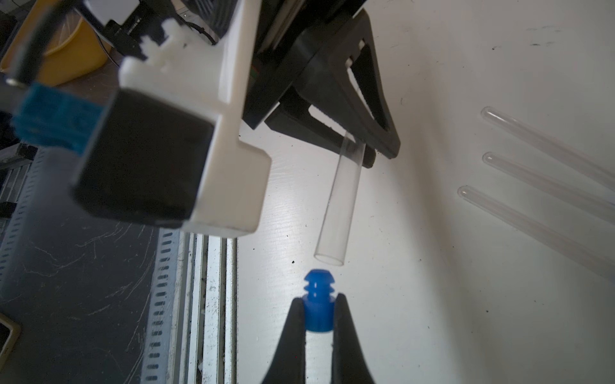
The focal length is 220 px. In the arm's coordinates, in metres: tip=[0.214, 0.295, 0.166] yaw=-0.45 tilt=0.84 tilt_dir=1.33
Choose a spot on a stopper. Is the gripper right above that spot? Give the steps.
Stopper: pixel (317, 299)
Spot straight below the gripper: (313, 310)
Error right in the image: about 0.004 m
Error up in the image: about 0.005 m
Image right, in the arm's axes = (cos(yaw), sin(yaw)) = (cos(-0.45), sin(-0.45)) = (0.900, -0.435)
Image up, in the arm's axes = (-sin(yaw), cos(yaw)) = (0.435, 0.900)
Move = error right * image right + error up * image up = 0.004 * (0.900, -0.435) + 0.005 * (0.435, 0.900) = (0.006, 0.003) m
New position = tip + move = (0.214, 0.295) + (0.006, 0.003) = (0.220, 0.298) m
Distance to move = sqrt(0.006^2 + 0.003^2) = 0.007 m
Lined up (within 0.02 m)? 0.007 < 0.02, so yes
